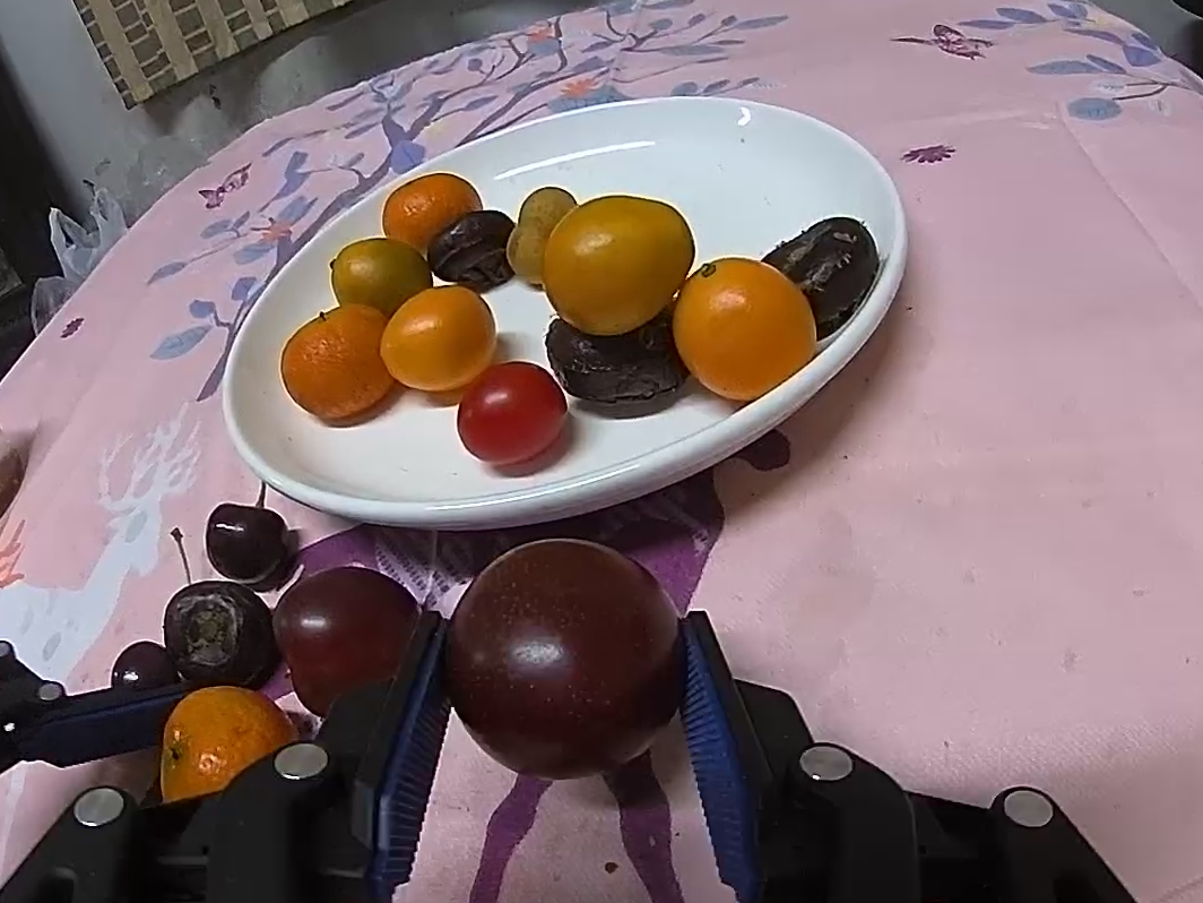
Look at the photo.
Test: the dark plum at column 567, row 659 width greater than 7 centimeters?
no
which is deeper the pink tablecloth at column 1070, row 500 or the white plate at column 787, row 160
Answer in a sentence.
Checking the pink tablecloth at column 1070, row 500 against the white plate at column 787, row 160, the farther from the camera turns out to be the white plate.
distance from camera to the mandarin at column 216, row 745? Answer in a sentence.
Looking through the camera, the mandarin at column 216, row 745 is about 13.9 centimeters away.
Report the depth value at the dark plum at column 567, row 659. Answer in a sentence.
The camera is separated from the dark plum at column 567, row 659 by 9.9 centimeters.
